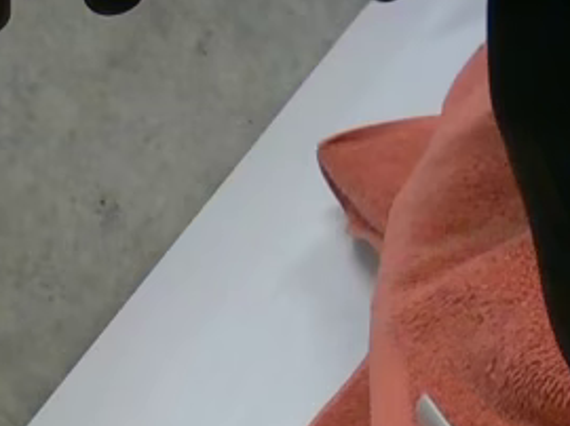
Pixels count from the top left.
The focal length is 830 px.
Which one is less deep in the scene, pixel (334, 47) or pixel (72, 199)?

pixel (72, 199)

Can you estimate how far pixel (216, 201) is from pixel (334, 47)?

approx. 26 cm

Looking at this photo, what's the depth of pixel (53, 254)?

approx. 72 cm

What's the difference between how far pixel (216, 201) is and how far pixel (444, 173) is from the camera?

approx. 45 cm

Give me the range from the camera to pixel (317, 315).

approx. 48 cm

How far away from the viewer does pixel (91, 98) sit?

approx. 77 cm

